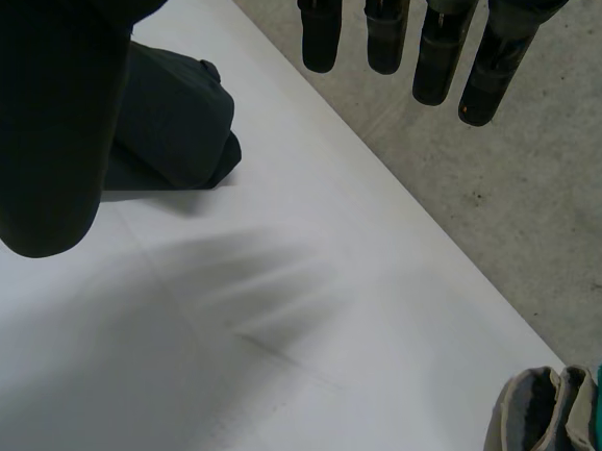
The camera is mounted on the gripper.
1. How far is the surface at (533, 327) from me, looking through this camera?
616 millimetres
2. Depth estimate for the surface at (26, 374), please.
149 millimetres
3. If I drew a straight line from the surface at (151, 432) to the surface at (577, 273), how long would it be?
617 millimetres
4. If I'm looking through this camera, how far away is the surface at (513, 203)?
612 millimetres
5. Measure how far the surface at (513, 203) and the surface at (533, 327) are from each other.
190 millimetres
